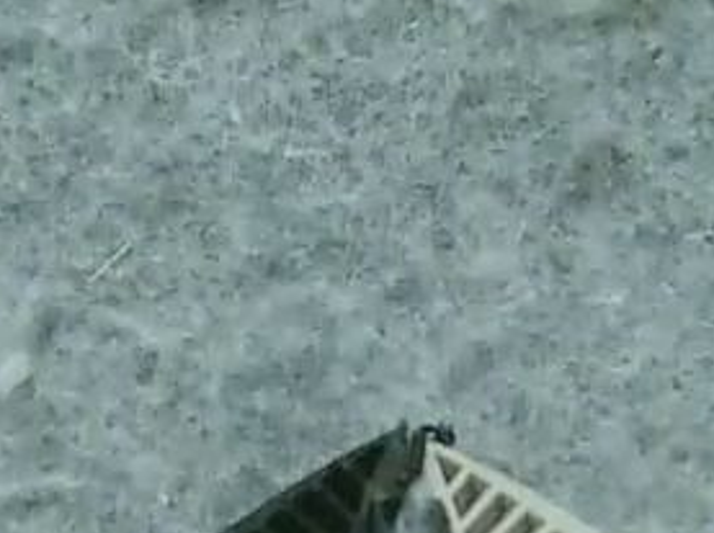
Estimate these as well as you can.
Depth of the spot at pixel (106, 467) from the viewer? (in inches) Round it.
Approx. 5 inches
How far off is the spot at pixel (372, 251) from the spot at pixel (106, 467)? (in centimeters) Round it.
Approx. 4 centimeters
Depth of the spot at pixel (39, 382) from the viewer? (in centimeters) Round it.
Approx. 14 centimeters
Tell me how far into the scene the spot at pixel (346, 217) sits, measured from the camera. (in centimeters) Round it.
Approx. 13 centimeters
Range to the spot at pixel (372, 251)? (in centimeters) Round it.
Approx. 13 centimeters
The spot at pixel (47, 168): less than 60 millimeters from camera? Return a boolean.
False
